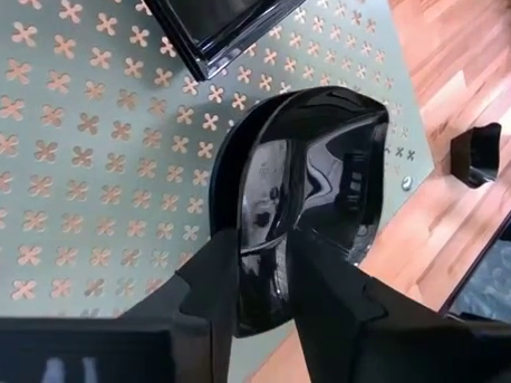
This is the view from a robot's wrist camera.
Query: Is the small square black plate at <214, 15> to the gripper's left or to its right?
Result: Left.
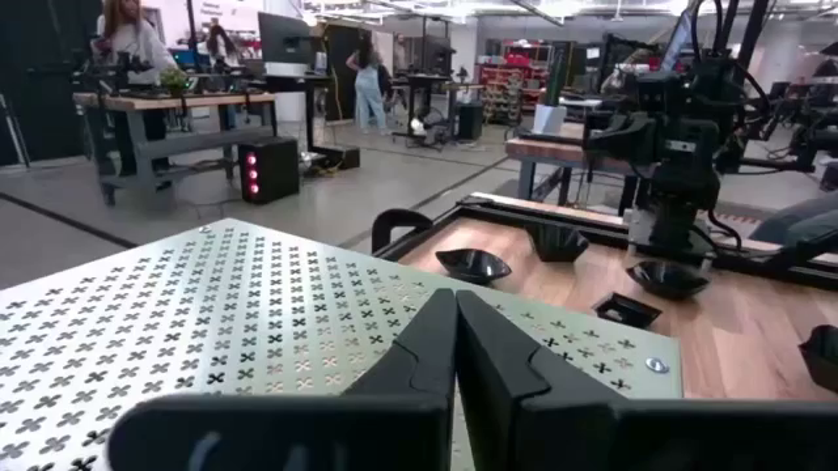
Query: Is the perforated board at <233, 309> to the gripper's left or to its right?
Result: Left.
